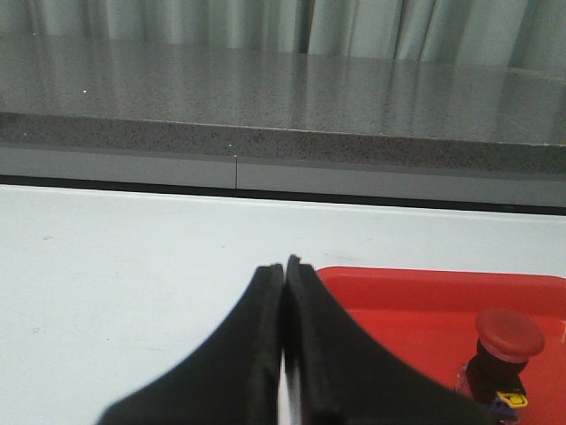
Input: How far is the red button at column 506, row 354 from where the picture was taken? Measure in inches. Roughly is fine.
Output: 10 in
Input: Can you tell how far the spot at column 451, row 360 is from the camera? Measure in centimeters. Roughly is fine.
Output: 34 cm
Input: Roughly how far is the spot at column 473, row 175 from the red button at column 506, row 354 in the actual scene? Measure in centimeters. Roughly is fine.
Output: 34 cm
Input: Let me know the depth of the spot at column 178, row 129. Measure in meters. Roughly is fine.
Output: 0.52 m
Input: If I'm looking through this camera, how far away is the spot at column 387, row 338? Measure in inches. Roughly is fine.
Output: 14 in
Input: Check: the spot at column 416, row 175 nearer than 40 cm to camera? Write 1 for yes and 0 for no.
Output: 0
